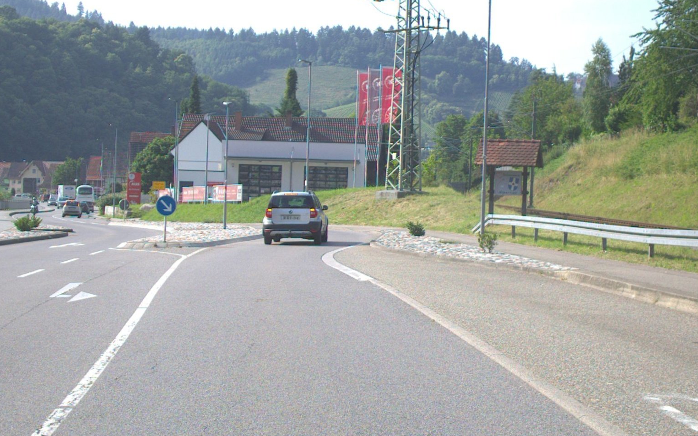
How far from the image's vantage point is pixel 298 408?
1098 cm

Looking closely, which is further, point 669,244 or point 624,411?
point 669,244

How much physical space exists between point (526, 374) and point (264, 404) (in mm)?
2820

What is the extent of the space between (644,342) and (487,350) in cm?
171

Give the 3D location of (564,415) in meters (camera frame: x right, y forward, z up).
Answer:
(1.47, 10.71, -1.34)

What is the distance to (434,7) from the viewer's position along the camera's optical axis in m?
77.5

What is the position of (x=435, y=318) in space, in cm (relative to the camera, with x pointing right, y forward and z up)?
(102, 1839, -117)

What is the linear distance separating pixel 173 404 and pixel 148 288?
1217 cm

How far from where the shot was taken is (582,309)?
64.5ft

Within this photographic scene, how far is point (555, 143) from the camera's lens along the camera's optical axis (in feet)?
189

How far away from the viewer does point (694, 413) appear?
419 inches

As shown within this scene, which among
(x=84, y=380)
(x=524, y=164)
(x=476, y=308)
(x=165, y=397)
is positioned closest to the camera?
(x=165, y=397)

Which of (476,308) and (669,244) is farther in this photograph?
(669,244)

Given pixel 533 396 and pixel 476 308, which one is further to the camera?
pixel 476 308

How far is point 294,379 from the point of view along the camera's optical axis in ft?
41.7

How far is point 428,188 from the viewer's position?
75620 mm

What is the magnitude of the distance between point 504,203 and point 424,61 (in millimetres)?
20736

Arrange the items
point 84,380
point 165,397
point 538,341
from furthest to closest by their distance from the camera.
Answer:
point 538,341 → point 84,380 → point 165,397

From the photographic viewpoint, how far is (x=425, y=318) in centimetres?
1837

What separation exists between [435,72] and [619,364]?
64.3 metres

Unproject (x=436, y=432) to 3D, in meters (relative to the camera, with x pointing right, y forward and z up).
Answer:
(0.56, 10.04, -1.36)

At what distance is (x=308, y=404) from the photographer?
11.1m

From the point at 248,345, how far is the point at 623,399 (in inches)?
194
